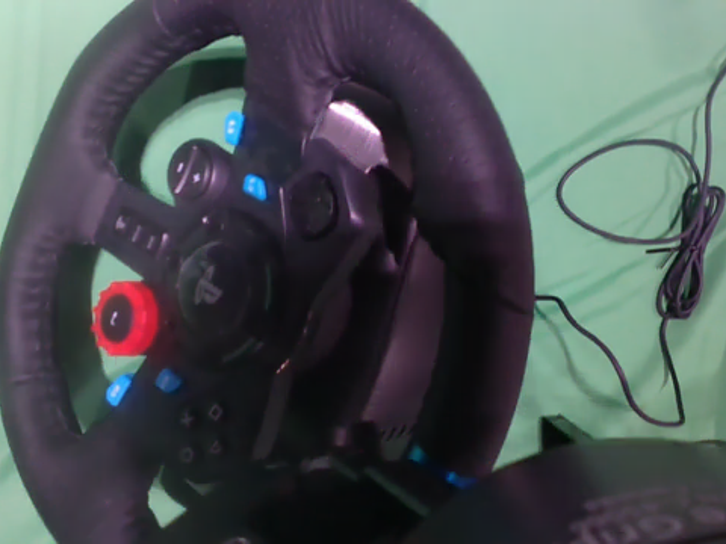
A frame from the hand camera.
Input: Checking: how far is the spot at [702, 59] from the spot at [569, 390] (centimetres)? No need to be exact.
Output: 27
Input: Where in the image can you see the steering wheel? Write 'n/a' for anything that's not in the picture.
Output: [229, 287]
